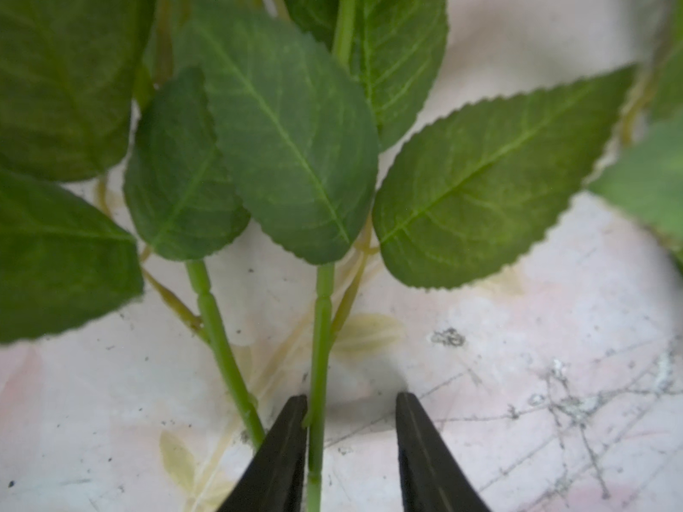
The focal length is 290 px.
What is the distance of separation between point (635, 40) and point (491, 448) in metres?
0.12

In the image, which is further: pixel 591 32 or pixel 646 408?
pixel 646 408

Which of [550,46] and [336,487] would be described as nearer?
[550,46]

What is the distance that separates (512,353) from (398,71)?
83 mm

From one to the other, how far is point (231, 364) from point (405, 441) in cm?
5.7

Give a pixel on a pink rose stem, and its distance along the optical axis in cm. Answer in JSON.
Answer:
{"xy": [319, 354], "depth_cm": 8.6}

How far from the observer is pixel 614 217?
7.6cm

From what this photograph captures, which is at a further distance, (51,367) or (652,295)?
(51,367)

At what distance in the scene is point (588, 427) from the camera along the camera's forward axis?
0.09 meters

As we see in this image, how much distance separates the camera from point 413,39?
0.06m

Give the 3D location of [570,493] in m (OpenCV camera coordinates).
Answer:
(0.081, 0.078, 0.100)

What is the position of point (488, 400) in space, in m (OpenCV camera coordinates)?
(0.048, 0.044, 0.094)

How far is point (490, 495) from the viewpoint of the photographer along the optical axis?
0.339 feet

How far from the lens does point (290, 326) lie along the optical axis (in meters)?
0.09

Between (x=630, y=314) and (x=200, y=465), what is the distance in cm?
15.1

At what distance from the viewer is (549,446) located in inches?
3.80

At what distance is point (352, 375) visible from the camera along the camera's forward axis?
96 mm

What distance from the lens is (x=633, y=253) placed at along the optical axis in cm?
7.8
